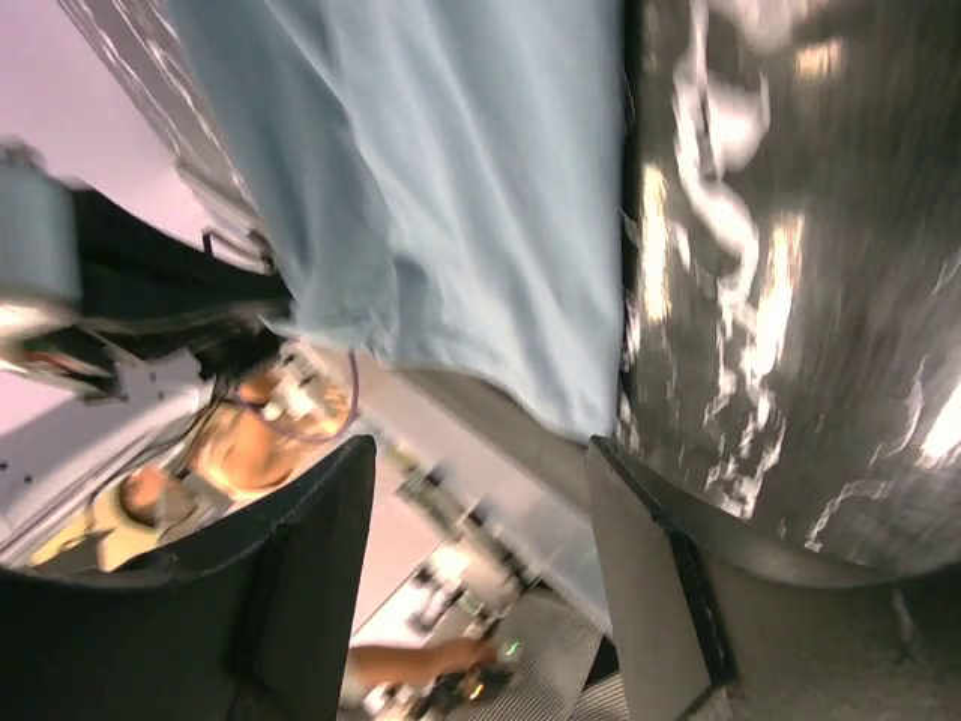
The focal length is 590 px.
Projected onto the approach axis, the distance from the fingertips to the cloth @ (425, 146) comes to 12.9 cm.
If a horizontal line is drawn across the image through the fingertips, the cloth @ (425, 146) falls above it.
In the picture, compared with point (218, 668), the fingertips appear higher.
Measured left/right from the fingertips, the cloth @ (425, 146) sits 2.1 cm left.
